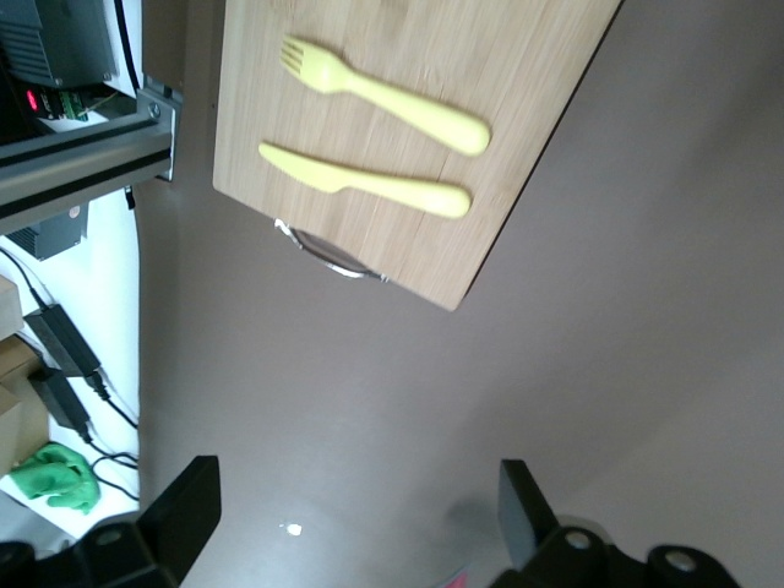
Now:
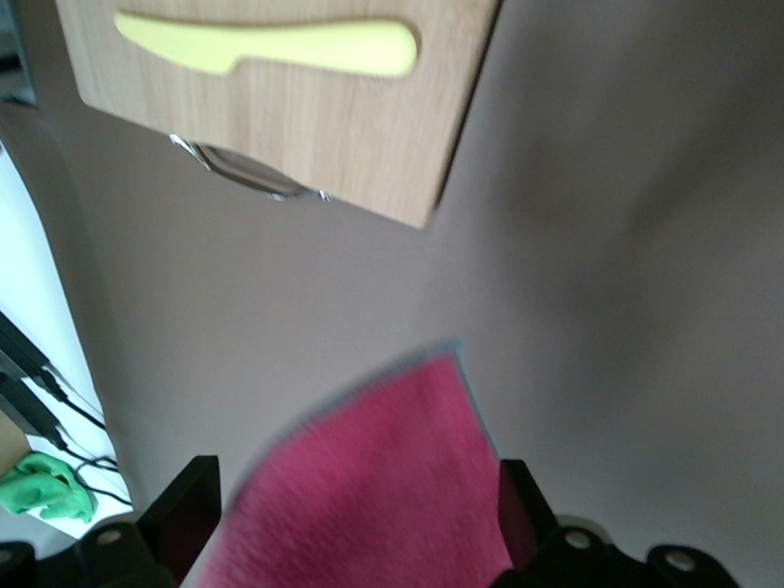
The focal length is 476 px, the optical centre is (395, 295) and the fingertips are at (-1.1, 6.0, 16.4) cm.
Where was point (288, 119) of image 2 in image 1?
[370, 227]
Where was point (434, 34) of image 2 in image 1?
[481, 197]
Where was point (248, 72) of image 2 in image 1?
[347, 195]
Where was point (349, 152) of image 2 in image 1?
[410, 255]
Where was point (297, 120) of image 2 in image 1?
[376, 229]
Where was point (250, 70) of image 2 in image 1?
[350, 194]
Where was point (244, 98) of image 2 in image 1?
[340, 209]
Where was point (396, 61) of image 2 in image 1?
[454, 210]
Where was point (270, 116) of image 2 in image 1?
[357, 223]
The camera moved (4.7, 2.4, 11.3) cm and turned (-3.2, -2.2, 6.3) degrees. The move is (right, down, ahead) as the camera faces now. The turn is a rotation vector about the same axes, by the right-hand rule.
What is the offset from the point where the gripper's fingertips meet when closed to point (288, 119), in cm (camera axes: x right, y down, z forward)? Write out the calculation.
Match in image 1: (370, 227)
Lens distortion: small
Corrected for the turn = (370, 227) rotated by (3.2, 2.2, -6.3) degrees = (379, 202)
Shift in x = 379 - 288 = 91 px
Pixels from centre = 379 - 395 = -16 px
Depth = (focal length * move right - pixels from centre * move ahead) / shift = (476 * 4.7 - (-16) * 11.3) / 91 = (2237.2 - (-180.8)) / 91 = 2418 / 91 = 26.6 cm
Right of the camera = (x - centre x) * depth / focal length = (288 - 395) * 26.6 / 476 = -6.0 cm
Down from the camera = (y - centre y) * depth / focal length = (119 - 295) * 26.6 / 476 = -9.8 cm
Offset = (right, down, depth) - fingertips = (-6.0, -9.8, 26.6) - (-1.1, 6.0, 16.4) = (-4.9, -15.8, 10.2) cm
Would the fingertips close on that exact spot? no
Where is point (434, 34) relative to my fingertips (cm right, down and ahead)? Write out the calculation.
Match in image 1: (481, 197)
Lens distortion: small
Corrected for the turn = (481, 197) rotated by (3.2, 2.2, -6.3) degrees = (488, 158)
Shift in y = 158 - 34 = 124 px
Pixels from centre = 158 - 295 = -137 px
Depth = (focal length * move down - pixels from centre * move ahead) / shift = (476 * 2.4 - (-137) * 11.3) / 124 = (1142.4 - (-1548.1)) / 124 = 2690.5 / 124 = 21.7 cm
Right of the camera = (x - centre x) * depth / focal length = (434 - 395) * 21.7 / 476 = 1.8 cm
Down from the camera = (y - centre y) * depth / focal length = (34 - 295) * 21.7 / 476 = -11.9 cm
Offset = (right, down, depth) - fingertips = (1.8, -11.9, 21.7) - (-1.1, 6.0, 16.4) = (2.9, -17.9, 5.3) cm
Would the fingertips close on that exact spot? no
